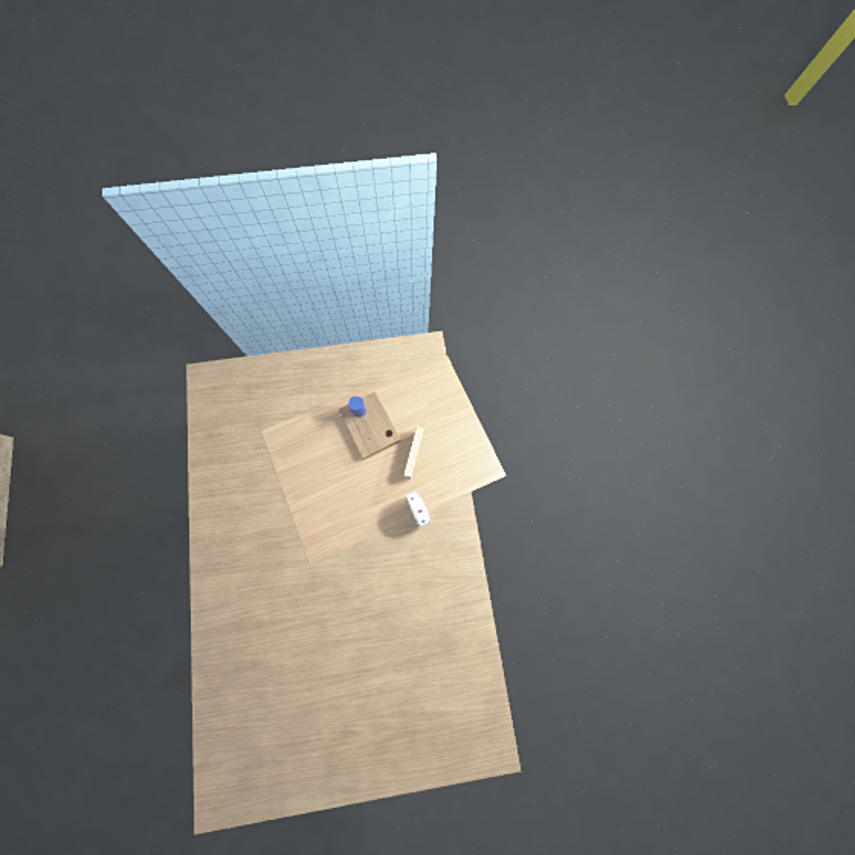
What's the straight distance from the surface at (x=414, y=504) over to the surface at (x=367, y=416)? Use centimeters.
27.6
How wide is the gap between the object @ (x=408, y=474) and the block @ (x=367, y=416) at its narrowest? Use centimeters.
3.4
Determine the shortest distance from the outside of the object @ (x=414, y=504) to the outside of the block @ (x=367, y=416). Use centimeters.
14.0
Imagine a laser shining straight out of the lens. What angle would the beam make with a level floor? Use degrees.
75
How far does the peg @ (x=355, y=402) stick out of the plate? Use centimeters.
6.6
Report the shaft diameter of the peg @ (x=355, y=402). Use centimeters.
3.8
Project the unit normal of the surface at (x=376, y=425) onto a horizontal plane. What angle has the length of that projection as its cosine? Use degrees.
89
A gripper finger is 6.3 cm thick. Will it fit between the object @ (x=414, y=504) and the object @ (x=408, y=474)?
No
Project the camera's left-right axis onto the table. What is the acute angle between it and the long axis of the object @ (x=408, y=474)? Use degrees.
76
